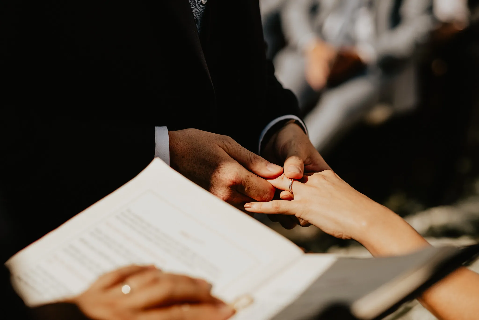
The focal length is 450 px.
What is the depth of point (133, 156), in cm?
52.3
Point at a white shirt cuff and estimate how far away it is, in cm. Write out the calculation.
Pixel: (276, 122)
Opposite edges: (259, 136), (299, 117)
Apparent size = √((299 - 259)² + (136 - 117)²) = 44 px
Real size ≈ 7.0 cm
Distance = focal length × real size / apparent size = 450 × 7.0 / 44 = 71.6 cm
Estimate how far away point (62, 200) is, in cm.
50.5
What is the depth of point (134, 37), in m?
0.537
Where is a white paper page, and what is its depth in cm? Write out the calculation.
Pixel: (152, 238)
Opposite edges: (8, 262), (291, 242)
Apparent size = √((291 - 8)² + (262 - 242)²) = 284 px
Real size ≈ 25.9 cm
Distance = focal length × real size / apparent size = 450 × 25.9 / 284 = 41.0 cm
